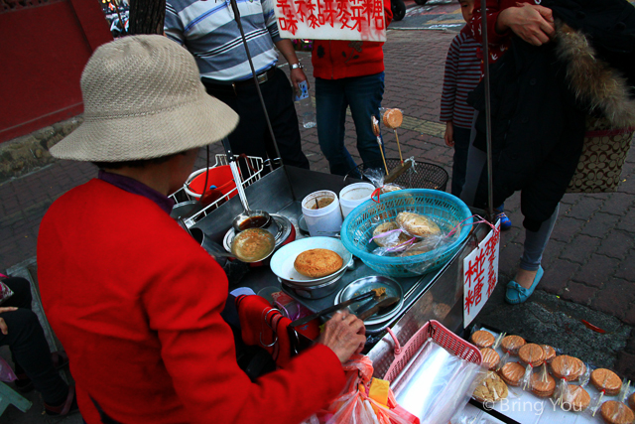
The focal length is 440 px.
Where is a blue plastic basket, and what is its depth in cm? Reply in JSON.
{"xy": [389, 212], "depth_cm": 121.2}
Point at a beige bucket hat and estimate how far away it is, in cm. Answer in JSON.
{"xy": [144, 104], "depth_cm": 72.9}
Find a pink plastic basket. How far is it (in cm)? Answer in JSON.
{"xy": [439, 340], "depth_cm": 105.2}
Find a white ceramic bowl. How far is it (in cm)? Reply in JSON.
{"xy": [301, 246], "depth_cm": 119.5}
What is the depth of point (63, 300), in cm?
71.2
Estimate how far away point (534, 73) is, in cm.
106.2
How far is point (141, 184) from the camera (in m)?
0.76
